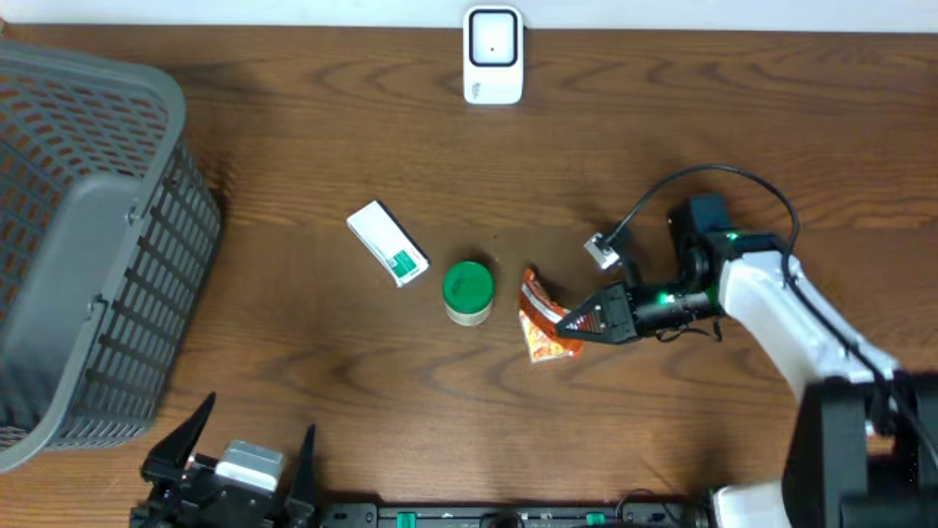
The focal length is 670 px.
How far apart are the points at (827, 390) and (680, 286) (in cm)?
28.6
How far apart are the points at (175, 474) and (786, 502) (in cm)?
45.0
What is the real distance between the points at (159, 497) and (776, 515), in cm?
48.8
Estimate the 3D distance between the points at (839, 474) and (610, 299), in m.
0.337
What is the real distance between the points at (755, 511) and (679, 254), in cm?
27.1
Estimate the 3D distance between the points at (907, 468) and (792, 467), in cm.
7.2
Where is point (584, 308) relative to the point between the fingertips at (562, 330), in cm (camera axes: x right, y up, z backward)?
2.2, 2.8, 2.2
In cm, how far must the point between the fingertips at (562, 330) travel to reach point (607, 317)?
6.3
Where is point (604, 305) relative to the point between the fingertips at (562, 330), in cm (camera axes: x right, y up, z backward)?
4.4, 3.2, 3.5
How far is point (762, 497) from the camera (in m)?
0.587
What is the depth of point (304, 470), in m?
0.530
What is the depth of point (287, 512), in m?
0.521
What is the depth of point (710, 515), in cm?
70.1
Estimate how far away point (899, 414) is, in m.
0.475
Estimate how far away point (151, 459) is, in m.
0.483
